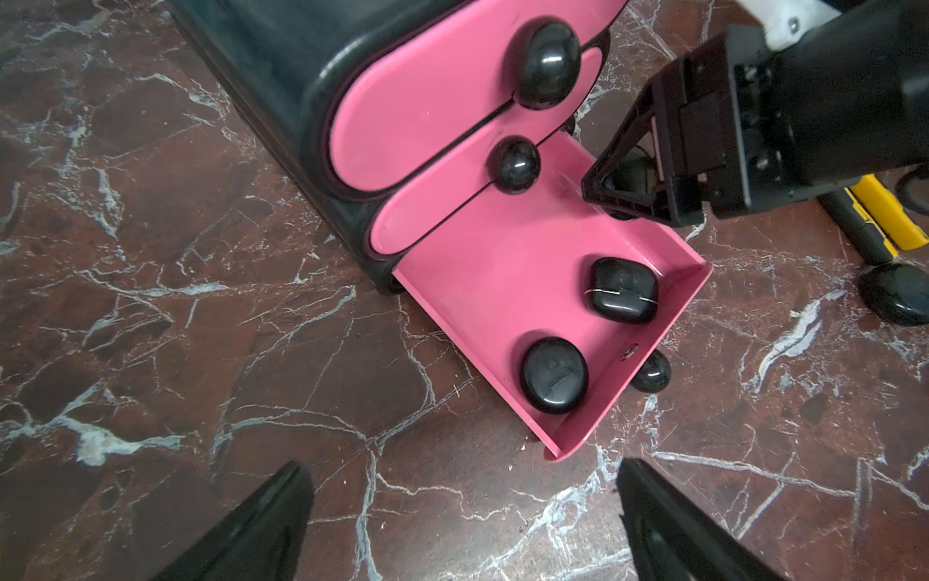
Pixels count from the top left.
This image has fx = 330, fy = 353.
**Question:** how far is the bottom drawer at (x=492, y=262) off the gripper centerline, left or right?
**Answer:** 2.2 centimetres right

**Question:** How much more must the gripper move forward for its fingers to be level with the bottom drawer at (x=492, y=262)?
**Answer:** 17.2 centimetres

